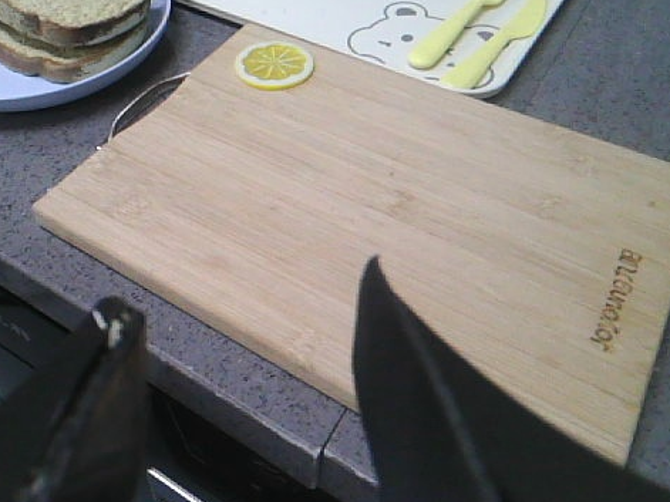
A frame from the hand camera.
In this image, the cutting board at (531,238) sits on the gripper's right.
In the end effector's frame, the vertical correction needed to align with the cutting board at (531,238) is 11.0 cm down.
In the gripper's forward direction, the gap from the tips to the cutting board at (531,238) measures 25.1 cm.
